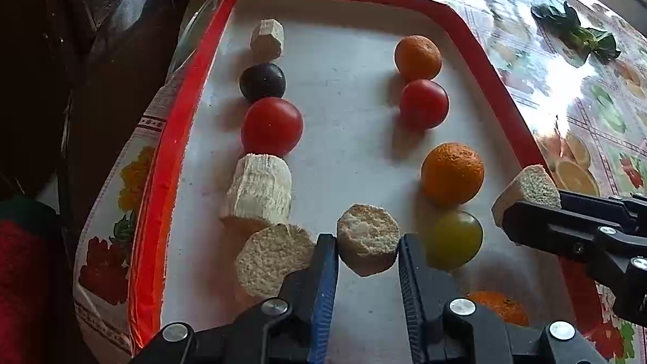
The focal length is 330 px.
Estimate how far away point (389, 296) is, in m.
0.141
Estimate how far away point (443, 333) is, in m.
0.073
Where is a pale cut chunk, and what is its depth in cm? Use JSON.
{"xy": [368, 245], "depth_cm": 11.2}
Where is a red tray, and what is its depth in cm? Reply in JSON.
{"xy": [465, 34], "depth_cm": 27.0}
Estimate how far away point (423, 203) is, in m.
0.178
